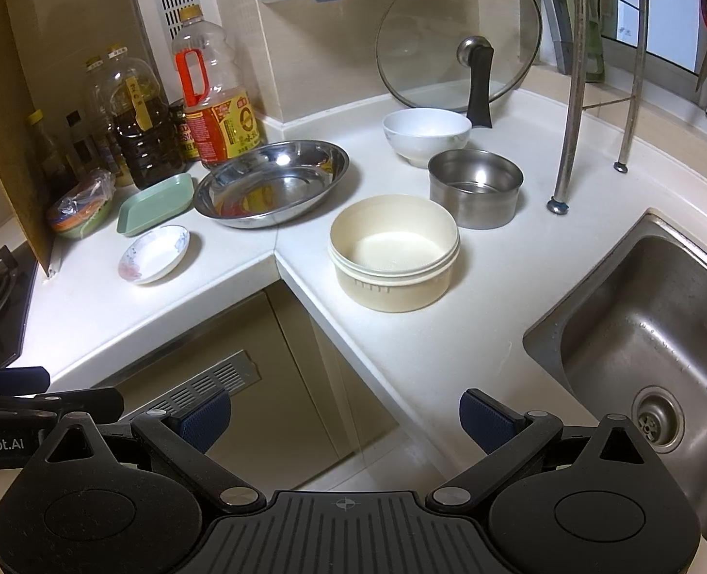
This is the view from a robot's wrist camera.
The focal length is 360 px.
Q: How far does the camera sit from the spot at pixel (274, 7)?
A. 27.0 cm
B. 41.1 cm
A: B
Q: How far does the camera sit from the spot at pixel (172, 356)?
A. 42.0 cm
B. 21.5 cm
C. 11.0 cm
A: A
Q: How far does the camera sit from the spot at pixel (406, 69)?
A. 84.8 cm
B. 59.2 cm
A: B
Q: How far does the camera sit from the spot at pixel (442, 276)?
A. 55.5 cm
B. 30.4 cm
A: B
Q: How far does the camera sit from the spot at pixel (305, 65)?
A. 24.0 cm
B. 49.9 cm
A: B
